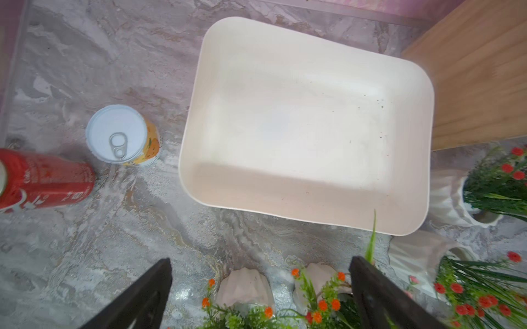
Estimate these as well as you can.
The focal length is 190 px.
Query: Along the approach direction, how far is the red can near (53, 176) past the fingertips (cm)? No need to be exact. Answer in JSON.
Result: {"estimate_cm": 13}
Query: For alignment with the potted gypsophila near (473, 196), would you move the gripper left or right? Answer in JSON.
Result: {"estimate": "right"}
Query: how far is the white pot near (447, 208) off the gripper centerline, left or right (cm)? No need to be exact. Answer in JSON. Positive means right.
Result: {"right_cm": 30}
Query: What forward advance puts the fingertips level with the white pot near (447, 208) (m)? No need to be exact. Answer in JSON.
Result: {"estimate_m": 0.17}
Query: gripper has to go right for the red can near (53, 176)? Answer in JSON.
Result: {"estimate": false}
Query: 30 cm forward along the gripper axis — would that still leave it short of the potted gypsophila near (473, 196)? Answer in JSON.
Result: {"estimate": false}
